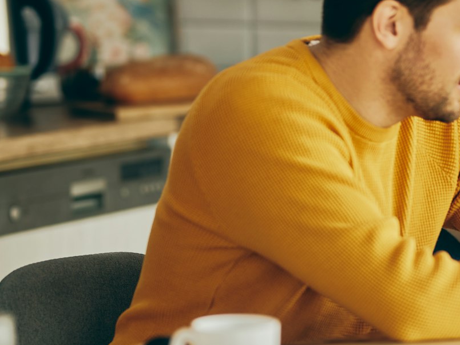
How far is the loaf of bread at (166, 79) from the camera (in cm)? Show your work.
Endpoints: (101, 83), (214, 74)
Actual size ~ 20.2 cm
Apparent size = sqrt((214 - 101)**2 + (83 - 74)**2) = 113 px
Focal length ~ 2430 px
Distance from the camera = focal length * actual size / apparent size = 2430 * 20.2 / 113 = 434.4 cm
